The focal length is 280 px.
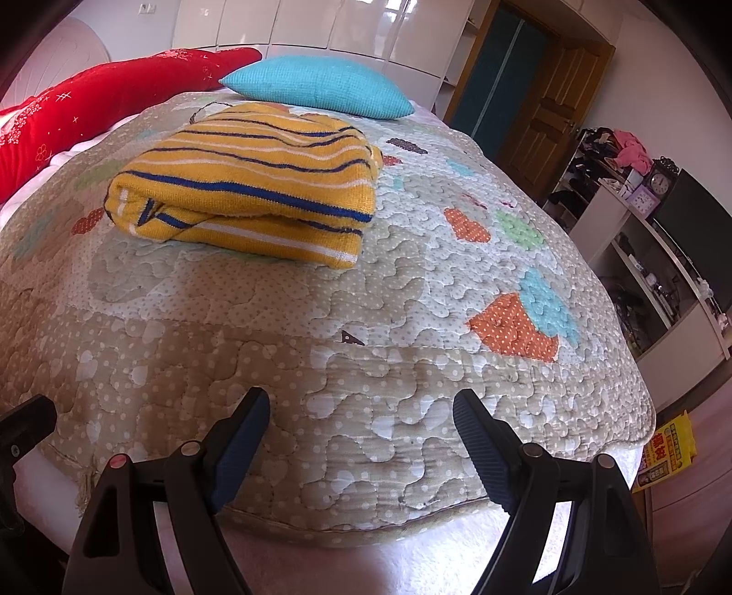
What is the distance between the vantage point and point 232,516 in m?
0.085

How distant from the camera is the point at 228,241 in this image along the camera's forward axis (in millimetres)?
163

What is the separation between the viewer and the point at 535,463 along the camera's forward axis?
0.061 meters

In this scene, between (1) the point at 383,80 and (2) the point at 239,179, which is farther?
(1) the point at 383,80

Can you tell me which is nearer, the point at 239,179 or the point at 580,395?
the point at 239,179

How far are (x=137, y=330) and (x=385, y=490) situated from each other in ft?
0.498

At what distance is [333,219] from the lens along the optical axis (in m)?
0.149

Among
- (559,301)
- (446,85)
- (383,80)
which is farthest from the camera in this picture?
(446,85)

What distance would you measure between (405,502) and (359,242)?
6.06 inches

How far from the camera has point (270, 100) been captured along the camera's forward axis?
465 mm

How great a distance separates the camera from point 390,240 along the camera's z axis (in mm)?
223

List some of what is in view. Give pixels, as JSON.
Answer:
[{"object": "glossy wardrobe doors", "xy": [320, 32]}]

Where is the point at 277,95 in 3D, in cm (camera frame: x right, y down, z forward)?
(-18.2, -48.0, 45.5)

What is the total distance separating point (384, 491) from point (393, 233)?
0.632 feet

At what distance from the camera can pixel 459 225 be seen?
274mm

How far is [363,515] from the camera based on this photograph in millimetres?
99

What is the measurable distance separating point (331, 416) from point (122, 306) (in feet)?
0.457

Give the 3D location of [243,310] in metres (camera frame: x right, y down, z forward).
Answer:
(-0.065, -0.003, 0.146)
